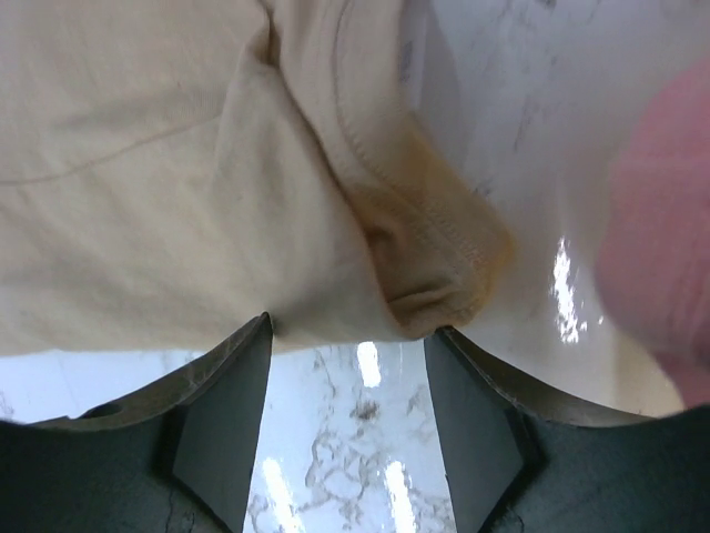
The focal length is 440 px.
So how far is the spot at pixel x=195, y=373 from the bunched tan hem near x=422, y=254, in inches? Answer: About 2.9 in apart.
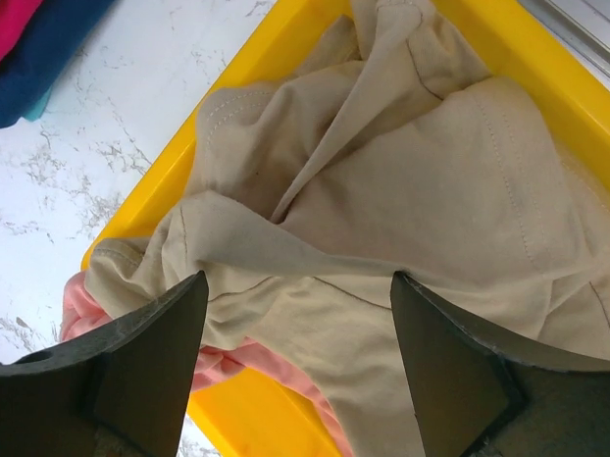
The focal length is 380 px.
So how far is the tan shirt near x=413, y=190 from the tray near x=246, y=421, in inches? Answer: About 6.5 in apart.
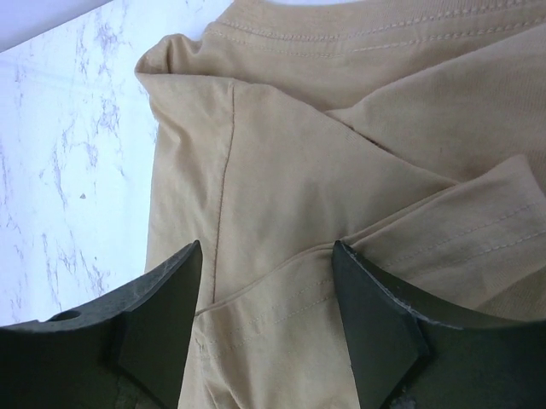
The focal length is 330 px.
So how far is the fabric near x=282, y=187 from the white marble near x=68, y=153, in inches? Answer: About 11.0 in apart.
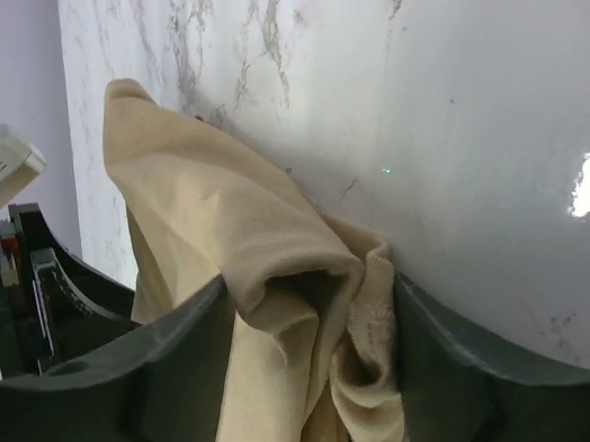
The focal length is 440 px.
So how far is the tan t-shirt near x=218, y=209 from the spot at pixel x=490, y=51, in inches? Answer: About 4.0 in apart.
